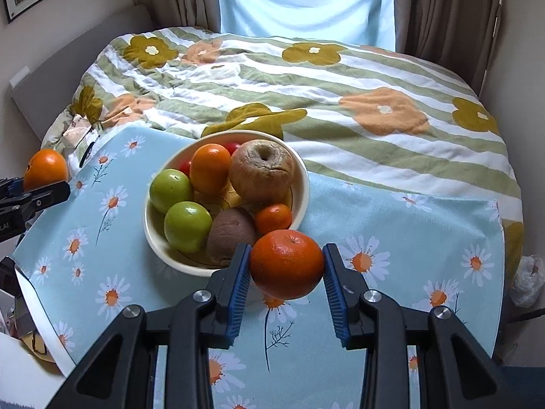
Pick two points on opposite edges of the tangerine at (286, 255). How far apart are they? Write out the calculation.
Physical size: about 3.4 cm
Endpoints: (286, 229), (286, 300)
Apparent size = 300 - 229 = 71 px
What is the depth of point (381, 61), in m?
0.841
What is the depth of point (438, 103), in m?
0.688
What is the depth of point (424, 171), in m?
0.518
